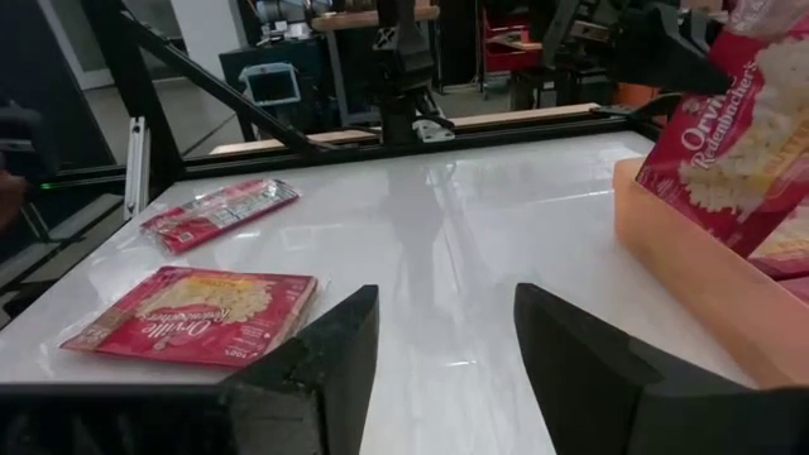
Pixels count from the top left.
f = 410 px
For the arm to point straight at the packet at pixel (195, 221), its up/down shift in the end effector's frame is 97 millimeters down.
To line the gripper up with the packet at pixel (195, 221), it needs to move 252 millimeters left.
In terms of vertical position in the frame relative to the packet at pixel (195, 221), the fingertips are further down.
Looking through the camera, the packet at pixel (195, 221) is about 460 millimeters away.
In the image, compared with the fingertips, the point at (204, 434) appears lower.
